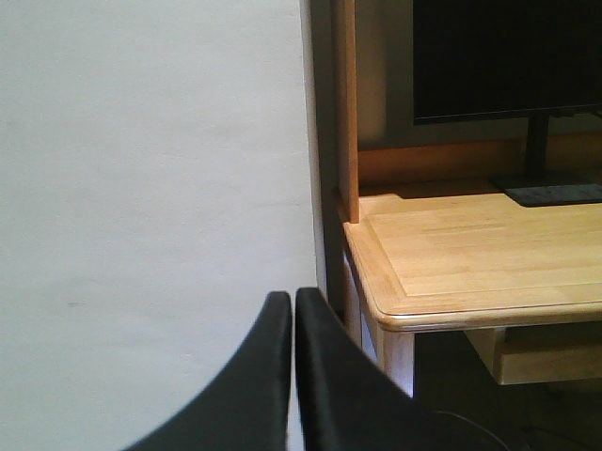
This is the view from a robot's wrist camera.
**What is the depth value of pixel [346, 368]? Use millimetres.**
81 millimetres.

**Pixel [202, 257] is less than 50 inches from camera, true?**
yes

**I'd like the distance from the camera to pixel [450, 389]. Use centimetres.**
127.1 centimetres from the camera.

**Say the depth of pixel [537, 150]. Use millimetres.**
About 957 millimetres.

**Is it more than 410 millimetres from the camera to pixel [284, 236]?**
yes

